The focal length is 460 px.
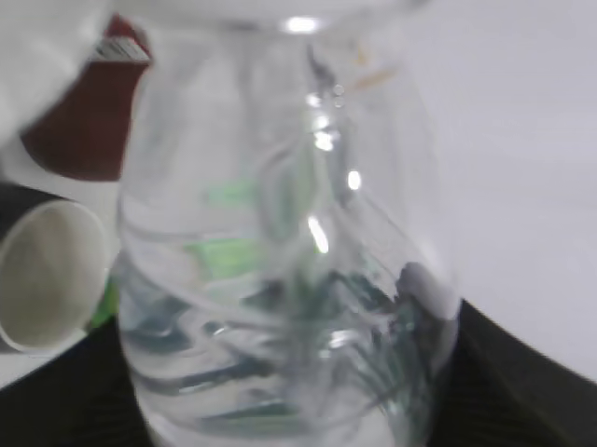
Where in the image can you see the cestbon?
(290,270)

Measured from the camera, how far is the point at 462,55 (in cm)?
39.1

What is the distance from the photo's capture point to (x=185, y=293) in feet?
0.372

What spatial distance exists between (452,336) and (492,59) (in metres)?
0.359

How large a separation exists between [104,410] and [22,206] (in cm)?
17.3

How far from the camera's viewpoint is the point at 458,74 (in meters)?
0.394

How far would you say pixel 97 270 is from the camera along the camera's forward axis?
23.9 centimetres

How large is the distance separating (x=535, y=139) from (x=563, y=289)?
127mm

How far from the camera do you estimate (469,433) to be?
0.259 feet

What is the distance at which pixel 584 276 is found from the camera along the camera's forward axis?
381 mm

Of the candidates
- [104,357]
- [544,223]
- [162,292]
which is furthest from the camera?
[544,223]

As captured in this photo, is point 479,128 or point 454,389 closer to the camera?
point 454,389

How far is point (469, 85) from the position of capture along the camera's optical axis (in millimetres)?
393

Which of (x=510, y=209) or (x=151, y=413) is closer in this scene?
(x=151, y=413)

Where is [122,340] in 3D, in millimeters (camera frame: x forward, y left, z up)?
(83, 32, -24)

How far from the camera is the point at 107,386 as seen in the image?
7.0 centimetres

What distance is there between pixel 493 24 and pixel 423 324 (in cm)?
35.9

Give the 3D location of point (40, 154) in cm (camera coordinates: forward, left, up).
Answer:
(30.4, 17.1, 3.5)
